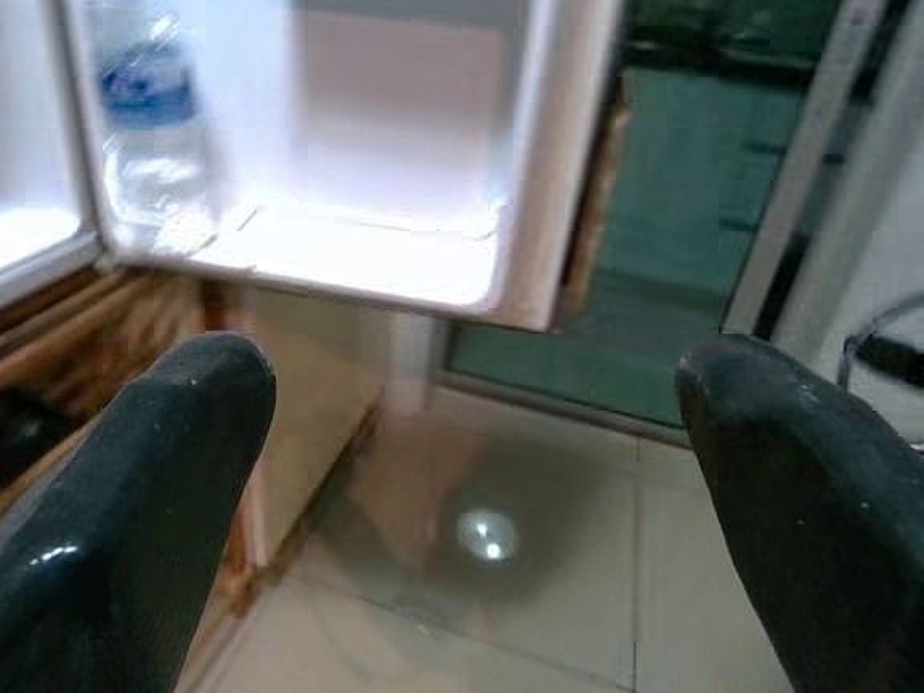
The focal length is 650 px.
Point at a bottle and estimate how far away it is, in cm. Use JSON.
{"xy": [156, 146], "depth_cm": 46.6}
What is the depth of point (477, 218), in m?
0.50
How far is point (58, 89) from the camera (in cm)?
52.7
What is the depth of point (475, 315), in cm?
49.3
